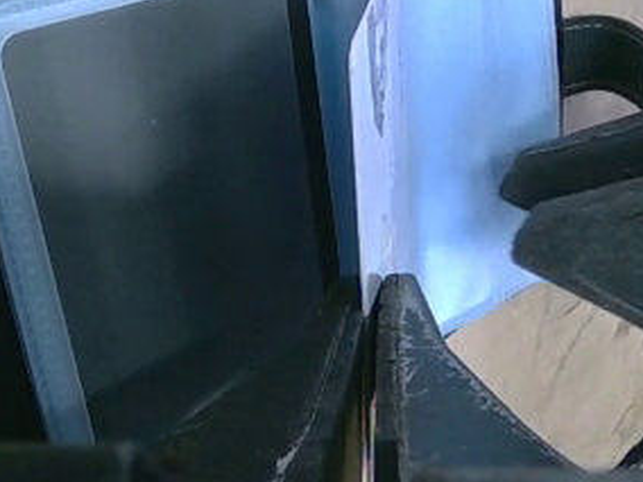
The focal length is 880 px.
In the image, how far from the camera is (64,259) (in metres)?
0.129

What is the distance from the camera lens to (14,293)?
125mm

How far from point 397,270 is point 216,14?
64 millimetres

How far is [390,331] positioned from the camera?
0.376 ft

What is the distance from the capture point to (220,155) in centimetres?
14.4

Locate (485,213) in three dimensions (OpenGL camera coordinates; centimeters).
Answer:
(3.7, 0.6, -19.5)

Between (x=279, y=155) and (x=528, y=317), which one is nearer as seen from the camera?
(x=279, y=155)

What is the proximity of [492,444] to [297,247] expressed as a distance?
86 mm

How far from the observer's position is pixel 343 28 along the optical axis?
155mm

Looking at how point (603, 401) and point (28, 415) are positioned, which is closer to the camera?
point (28, 415)

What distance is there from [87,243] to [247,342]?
39mm

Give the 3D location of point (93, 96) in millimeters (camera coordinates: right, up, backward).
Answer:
(-31, 20, -125)

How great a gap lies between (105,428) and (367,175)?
0.186 ft

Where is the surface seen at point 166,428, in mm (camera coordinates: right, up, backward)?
(-25, -30, -151)

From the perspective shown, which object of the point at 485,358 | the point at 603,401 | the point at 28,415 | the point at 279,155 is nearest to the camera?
the point at 28,415

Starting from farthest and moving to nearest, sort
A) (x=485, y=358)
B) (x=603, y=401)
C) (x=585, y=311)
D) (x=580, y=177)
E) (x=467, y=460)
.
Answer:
(x=603, y=401)
(x=585, y=311)
(x=485, y=358)
(x=580, y=177)
(x=467, y=460)

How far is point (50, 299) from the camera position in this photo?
12.9 centimetres

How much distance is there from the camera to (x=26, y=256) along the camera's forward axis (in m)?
0.124

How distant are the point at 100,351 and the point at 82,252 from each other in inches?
0.64

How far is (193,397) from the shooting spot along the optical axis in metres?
0.154

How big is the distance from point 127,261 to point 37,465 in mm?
101

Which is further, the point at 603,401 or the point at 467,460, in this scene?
the point at 603,401

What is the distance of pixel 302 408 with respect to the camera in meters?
0.091
